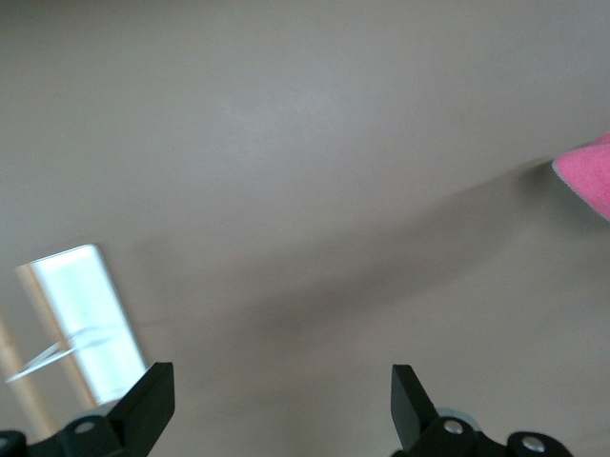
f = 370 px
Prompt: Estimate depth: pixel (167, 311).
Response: The camera is 55.2 centimeters from pixel (167, 311).

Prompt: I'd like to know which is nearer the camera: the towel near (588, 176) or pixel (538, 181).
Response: The towel near (588, 176) is nearer.

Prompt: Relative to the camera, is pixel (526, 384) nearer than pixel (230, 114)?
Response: no

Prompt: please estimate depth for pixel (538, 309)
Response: 56.7 centimeters from the camera.

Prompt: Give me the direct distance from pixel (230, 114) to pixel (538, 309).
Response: My estimate is 54.6 centimeters.

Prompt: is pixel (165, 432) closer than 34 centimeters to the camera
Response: no

